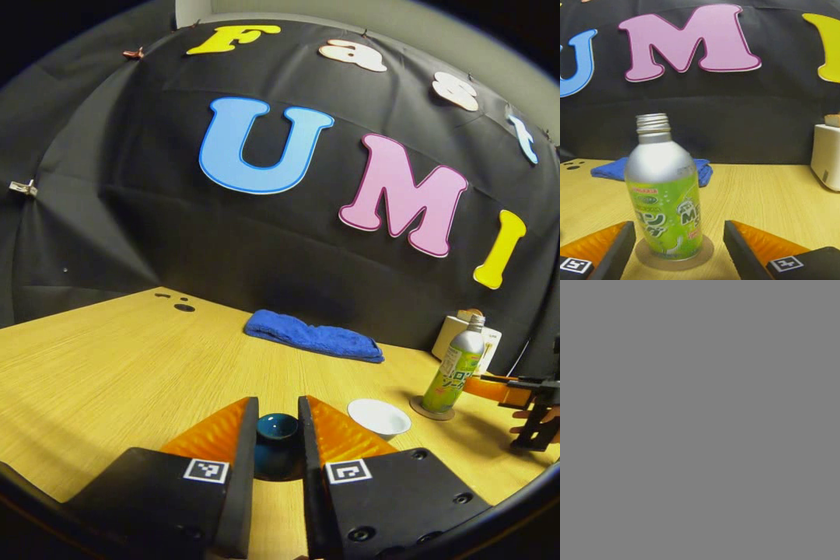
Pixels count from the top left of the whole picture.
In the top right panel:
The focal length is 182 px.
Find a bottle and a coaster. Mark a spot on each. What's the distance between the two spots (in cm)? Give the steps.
Bottle: pixel (664, 192), depth ≈ 14.1 cm
Coaster: pixel (647, 257), depth ≈ 18.6 cm
Gap across the image ≈ 10.3 cm
Depth gap = 18.6 − 14.1 = 4.5 cm
Total distance = √(gap across the image² + depth gap²) = √(10.3² + 4.5²) = 11.2 cm
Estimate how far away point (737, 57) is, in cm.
35.3
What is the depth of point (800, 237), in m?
0.18
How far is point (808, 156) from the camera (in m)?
0.44
